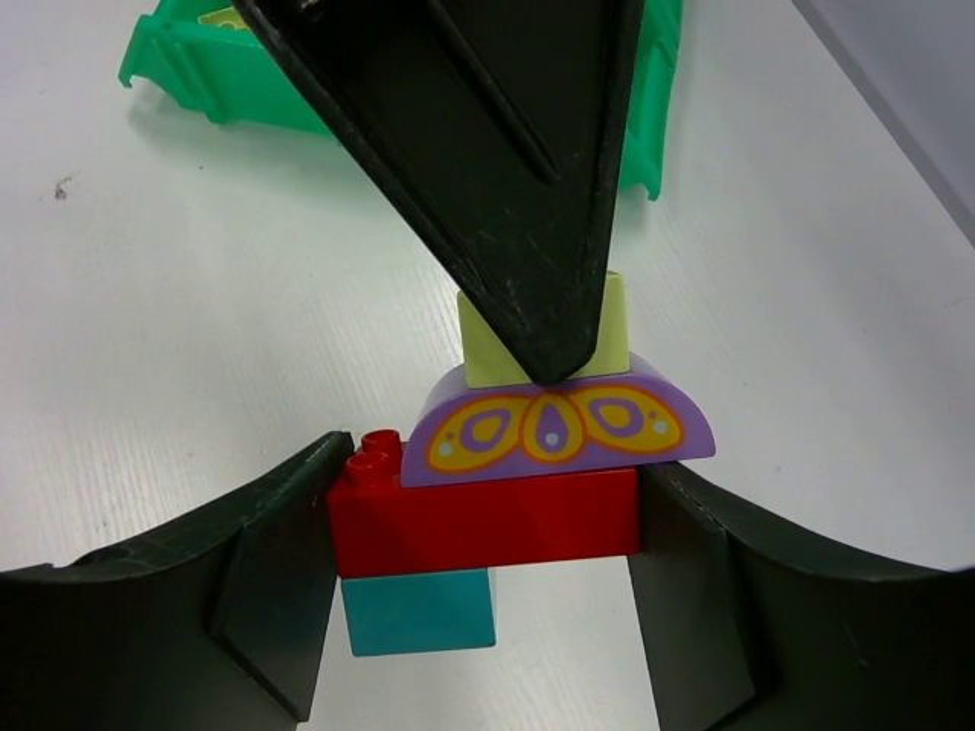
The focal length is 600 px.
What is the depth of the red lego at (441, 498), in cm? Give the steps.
Real span: about 6.2 cm
Endpoints: (330, 507), (635, 484)
Apparent span = sqrt((635 - 330)^2 + (507 - 484)^2) = 306 px
Depth = focal length * real span / apparent span = 600 * 6.2 / 306 = 12.2 cm
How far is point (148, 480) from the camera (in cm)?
32.2
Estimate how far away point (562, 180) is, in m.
0.106
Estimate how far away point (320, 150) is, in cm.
39.9
